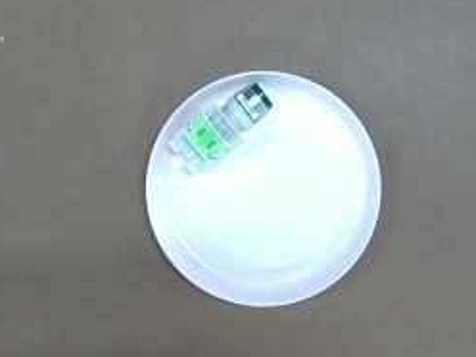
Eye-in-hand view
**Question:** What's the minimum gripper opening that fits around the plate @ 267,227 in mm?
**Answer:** It measures about 185 millimetres.

